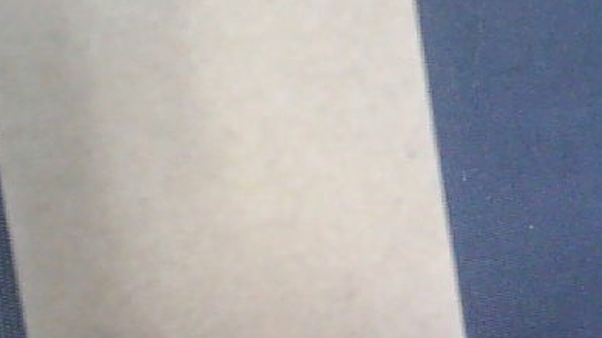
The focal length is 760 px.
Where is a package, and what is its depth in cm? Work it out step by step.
Pixel: (212, 175)
Endpoints: (22, 297), (448, 232)
Apparent size = sqrt((448 - 22)^2 + (297 - 232)^2) = 431 px
Real size: about 4.9 cm
Depth = focal length * real size / apparent size = 760 * 4.9 / 431 = 8.6 cm
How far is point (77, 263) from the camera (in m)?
0.085
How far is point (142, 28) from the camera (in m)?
0.086
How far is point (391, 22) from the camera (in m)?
0.090
